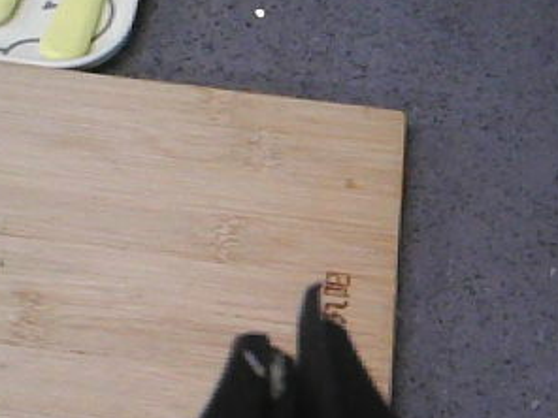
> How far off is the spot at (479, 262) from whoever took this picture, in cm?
40.3 centimeters.
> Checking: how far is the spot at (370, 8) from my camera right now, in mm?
467 millimeters.
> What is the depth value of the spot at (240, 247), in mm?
381 millimeters.
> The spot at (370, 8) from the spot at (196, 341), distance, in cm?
20.2 centimeters.
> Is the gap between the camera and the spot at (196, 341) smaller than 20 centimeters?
No.
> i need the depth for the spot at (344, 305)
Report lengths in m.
0.372 meters.
